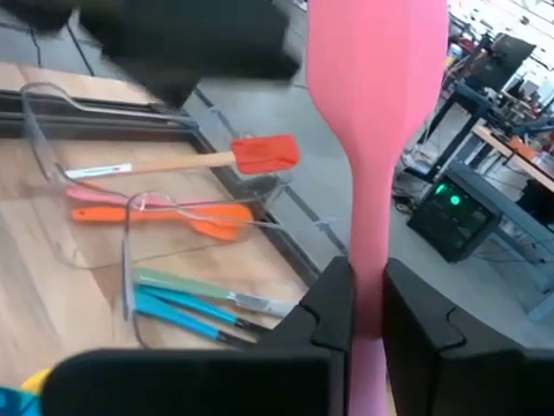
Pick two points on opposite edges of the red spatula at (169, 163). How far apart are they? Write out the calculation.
Actual size ≈ 26.7 cm
Opposite edges: (66, 173), (298, 151)
Size in pixels = √((298 - 66)² + (173 - 151)²) = 233 px
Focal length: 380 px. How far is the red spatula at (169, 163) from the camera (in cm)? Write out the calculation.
Distance from the camera = focal length × actual size / size in pixels = 380 × 26.7 / 233 = 43.5 cm
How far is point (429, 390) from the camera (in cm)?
6.2
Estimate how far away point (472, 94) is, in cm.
328.5
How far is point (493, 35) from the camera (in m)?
3.309
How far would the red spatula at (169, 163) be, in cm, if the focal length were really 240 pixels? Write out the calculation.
Distance from the camera = focal length × actual size / size in pixels = 240 × 26.7 / 233 = 27.5 cm
